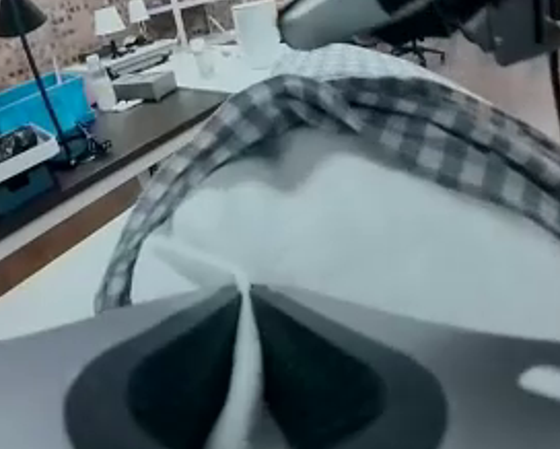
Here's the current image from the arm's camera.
- Pixel (27, 11) or pixel (476, 54): which one is farther away from the camera? Tell me briefly.
- pixel (476, 54)
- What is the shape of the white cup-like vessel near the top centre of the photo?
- The vessel is roughly cylindrical.
- Estimate how far from the lens pixel (202, 116) is. (Unit: m) No need to be exact. Answer in a sentence.
- It's roughly 0.8 meters from the lens.
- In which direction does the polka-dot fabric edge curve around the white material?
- It is checked, not polka-dot; it arches over the top.
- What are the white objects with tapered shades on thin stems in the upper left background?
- Table lamps.
- Looking at this photo, what's the depth of the blue box @ (31, 112), in m? No need to be exact. Answer in a sentence.
- The camera is 0.7 meters from the blue box @ (31, 112).
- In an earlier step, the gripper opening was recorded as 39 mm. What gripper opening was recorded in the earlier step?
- 39 mm.
